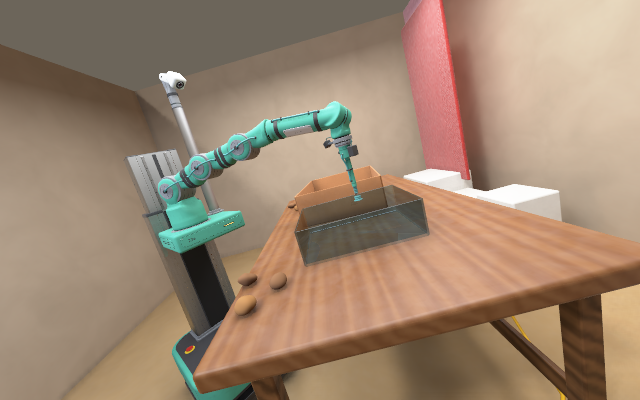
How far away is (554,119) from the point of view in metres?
1.614

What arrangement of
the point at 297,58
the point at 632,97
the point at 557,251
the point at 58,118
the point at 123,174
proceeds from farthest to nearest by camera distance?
the point at 297,58, the point at 123,174, the point at 58,118, the point at 632,97, the point at 557,251

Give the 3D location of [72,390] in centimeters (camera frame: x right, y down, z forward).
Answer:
(-160.0, 123.1, 154.8)

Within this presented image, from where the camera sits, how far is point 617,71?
1.236 m

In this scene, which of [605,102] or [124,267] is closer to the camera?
[605,102]

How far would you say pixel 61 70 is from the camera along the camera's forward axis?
2.083 meters

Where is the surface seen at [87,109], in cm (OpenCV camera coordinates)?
(-216.5, -84.3, 223.0)

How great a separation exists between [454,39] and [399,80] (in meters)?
0.710

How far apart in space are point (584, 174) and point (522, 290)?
174.5cm

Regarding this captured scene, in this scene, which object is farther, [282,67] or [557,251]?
[282,67]

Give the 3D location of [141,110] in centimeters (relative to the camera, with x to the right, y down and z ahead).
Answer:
(-221.3, -111.0, 297.1)

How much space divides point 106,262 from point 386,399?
2332 millimetres

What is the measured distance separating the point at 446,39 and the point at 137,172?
2314mm

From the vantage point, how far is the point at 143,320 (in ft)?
7.242

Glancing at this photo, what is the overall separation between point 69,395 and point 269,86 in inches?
124.15

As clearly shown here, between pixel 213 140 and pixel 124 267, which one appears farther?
pixel 213 140

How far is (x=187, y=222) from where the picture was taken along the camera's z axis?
104.0 centimetres

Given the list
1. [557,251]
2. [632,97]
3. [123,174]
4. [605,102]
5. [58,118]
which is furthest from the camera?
[123,174]

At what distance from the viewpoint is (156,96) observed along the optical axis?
295.4cm

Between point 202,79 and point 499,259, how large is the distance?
3419 millimetres

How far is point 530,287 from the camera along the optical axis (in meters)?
0.429

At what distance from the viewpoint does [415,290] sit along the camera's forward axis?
0.504 m

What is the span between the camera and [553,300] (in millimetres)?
426
